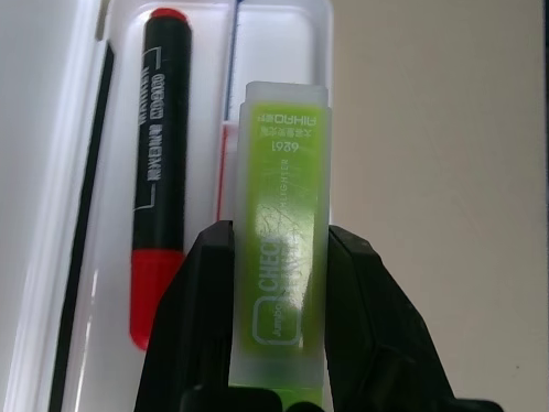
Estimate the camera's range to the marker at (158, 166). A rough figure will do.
approximately 15 centimetres
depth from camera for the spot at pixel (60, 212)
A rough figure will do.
approximately 15 centimetres
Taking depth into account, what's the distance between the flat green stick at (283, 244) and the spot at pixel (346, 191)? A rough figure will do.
approximately 6 centimetres
